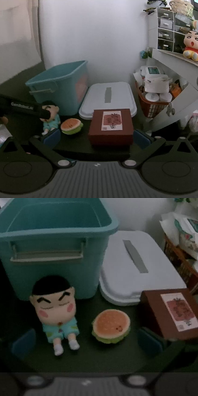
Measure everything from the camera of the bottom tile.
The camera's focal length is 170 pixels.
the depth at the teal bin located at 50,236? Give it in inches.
Approx. 7.8 in.
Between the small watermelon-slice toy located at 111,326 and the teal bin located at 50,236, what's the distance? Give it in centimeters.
Approx. 15.1 cm.
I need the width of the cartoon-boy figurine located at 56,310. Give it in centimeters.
Approx. 5.3 cm.
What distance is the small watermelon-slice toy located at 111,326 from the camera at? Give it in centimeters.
Approx. 24.8 cm.
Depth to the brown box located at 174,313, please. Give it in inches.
Approx. 10.0 in.
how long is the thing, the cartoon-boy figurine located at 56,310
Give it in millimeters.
Approx. 115 mm.
